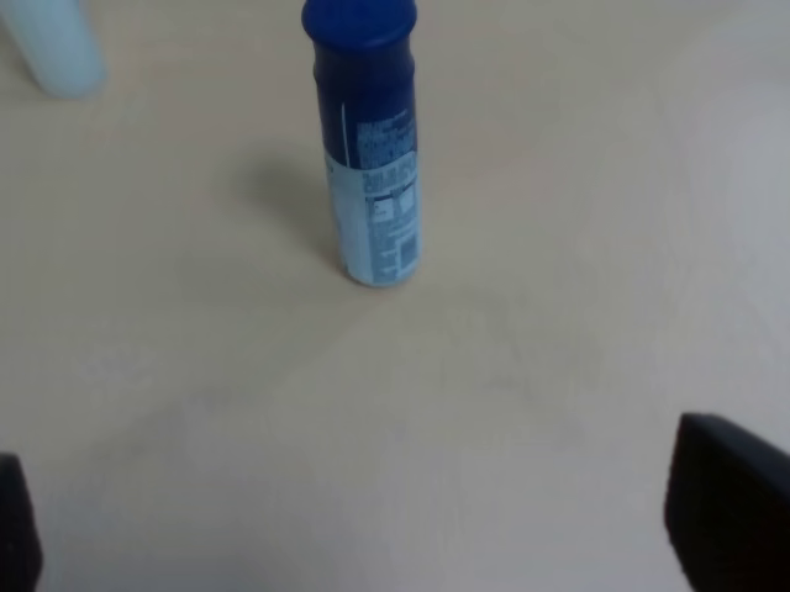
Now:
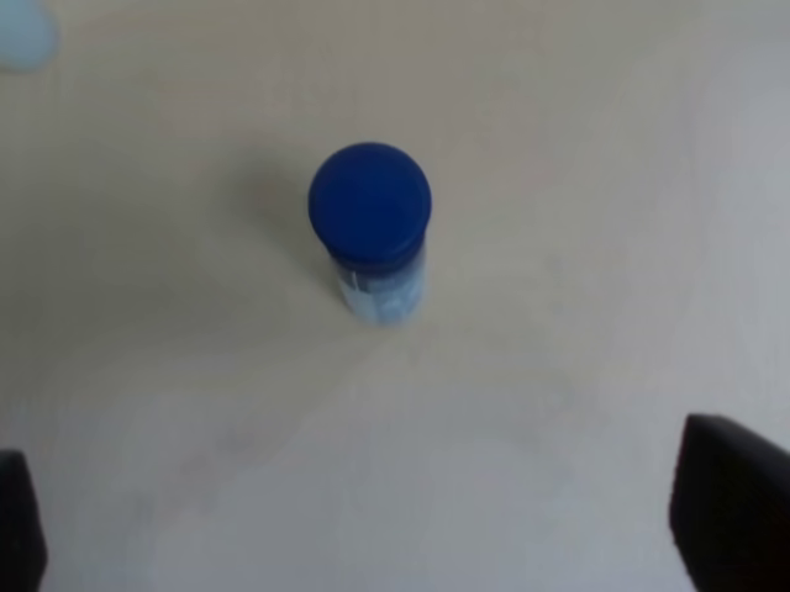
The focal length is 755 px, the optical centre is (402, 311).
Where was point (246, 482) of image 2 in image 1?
[222, 431]
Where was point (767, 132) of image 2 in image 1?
[751, 145]
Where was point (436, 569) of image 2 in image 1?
[429, 526]
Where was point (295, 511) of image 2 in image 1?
[272, 461]
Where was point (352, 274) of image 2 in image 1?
[341, 114]
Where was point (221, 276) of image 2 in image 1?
[224, 250]
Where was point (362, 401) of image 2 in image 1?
[354, 356]
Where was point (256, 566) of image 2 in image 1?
[220, 518]
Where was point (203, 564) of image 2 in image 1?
[160, 514]
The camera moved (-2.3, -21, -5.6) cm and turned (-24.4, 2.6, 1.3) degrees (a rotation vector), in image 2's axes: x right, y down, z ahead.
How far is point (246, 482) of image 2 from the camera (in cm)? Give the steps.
In image 1: (222, 431)
Lens distortion: small
With the camera's turn undone = (222, 431) rotated by (24.4, -2.6, -1.3) degrees = (179, 108)
Disparity in y = 108 - 482 = -374 px
Pixels from centre = 108 - 311 = -203 px
Depth = (focal length * move down - pixels from centre * move ahead) / disparity = (755 * (-21) - (-203) * (-5.6)) / (-374) = (-15855 - 1136.8) / (-374) = -16991.8 / (-374) = 45.4 cm
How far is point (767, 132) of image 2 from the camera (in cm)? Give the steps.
In image 1: (751, 145)
Lens distortion: small
With the camera's turn undone = (751, 145) rotated by (24.4, -2.6, -1.3) degrees = (772, -255)
Disparity in y = -255 - 132 = -387 px
Pixels from centre = -255 - 311 = -566 px
Depth = (focal length * move down - pixels from centre * move ahead) / disparity = (755 * (-21) - (-566) * (-5.6)) / (-387) = (-15855 - 3169.6) / (-387) = -19024.6 / (-387) = 49.2 cm
